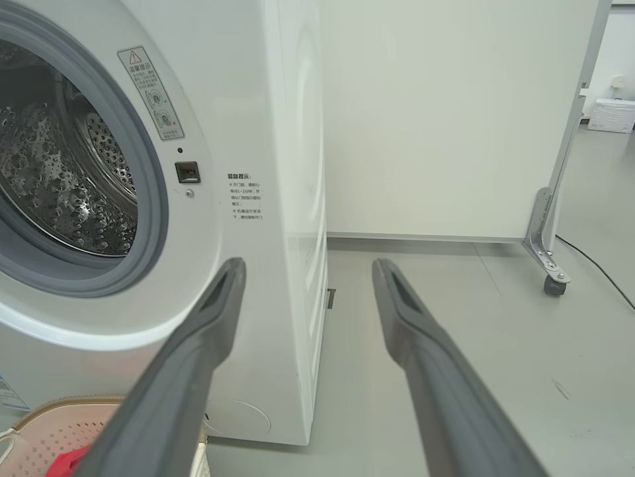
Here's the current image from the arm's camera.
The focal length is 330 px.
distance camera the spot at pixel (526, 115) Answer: 768mm
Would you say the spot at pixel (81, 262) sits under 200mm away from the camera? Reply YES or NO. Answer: NO
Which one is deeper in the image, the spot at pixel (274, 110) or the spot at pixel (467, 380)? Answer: The spot at pixel (274, 110)
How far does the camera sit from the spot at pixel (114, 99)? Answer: 274mm
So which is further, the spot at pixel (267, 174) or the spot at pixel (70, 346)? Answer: The spot at pixel (70, 346)
